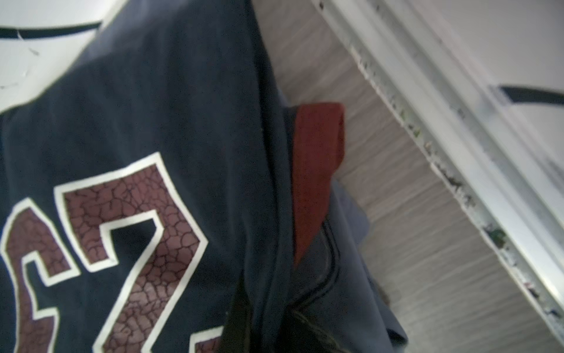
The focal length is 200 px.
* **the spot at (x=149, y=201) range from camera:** 10 centimeters
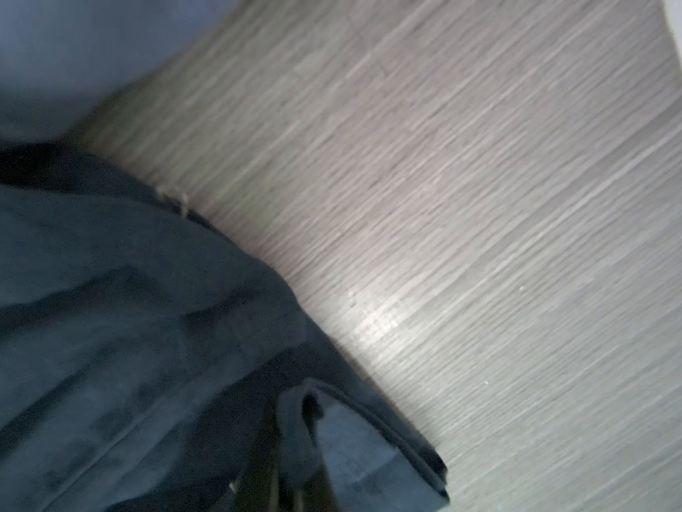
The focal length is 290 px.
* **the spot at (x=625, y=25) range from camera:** 11 centimeters
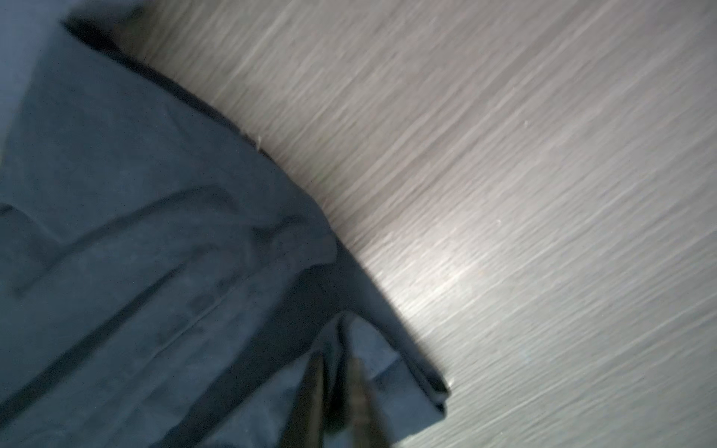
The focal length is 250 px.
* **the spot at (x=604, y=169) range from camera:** 11 centimeters
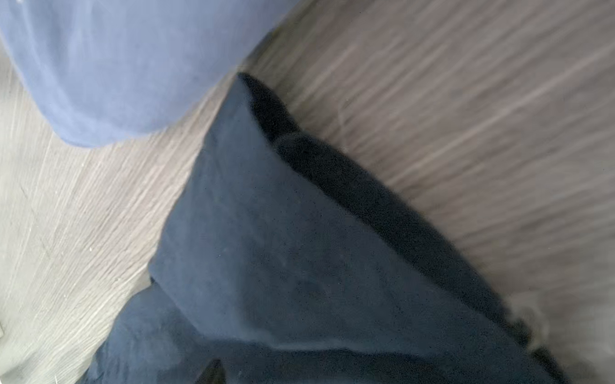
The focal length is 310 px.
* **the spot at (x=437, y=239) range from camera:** 8 centimeters
